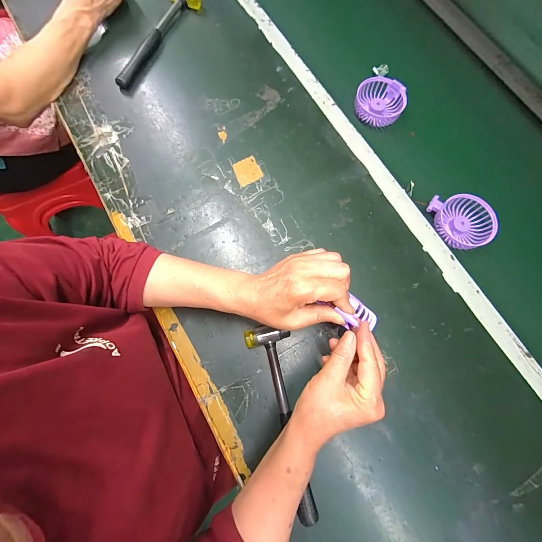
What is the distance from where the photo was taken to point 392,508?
0.350 meters

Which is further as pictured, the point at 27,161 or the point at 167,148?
the point at 27,161

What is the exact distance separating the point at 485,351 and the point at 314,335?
0.245 m

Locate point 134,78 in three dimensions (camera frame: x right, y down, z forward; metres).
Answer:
(-0.245, -0.345, 0.503)

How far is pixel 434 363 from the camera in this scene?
0.394 meters

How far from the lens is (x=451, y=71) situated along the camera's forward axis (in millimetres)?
606

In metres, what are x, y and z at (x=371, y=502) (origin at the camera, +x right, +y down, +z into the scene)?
(0.127, 0.293, 0.352)

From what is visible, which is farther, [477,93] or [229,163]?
[477,93]

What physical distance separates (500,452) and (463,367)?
11.0cm

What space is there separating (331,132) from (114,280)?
1.351 feet

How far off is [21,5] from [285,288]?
2.630ft

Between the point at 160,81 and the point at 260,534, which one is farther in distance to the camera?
the point at 160,81

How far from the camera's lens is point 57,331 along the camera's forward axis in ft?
0.782

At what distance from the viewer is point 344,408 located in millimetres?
263

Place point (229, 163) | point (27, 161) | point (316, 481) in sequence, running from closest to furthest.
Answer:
point (316, 481) < point (229, 163) < point (27, 161)

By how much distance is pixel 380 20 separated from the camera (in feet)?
2.059

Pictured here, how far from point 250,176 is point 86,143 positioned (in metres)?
0.285

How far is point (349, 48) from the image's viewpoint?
0.668 m

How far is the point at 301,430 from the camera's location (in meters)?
0.272

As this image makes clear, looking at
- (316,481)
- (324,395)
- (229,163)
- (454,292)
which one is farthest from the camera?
(229,163)

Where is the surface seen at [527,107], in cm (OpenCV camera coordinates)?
(50.6, -32.3, 54.7)

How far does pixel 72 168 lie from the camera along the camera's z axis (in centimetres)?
73.2

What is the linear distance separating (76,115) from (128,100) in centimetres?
9.1
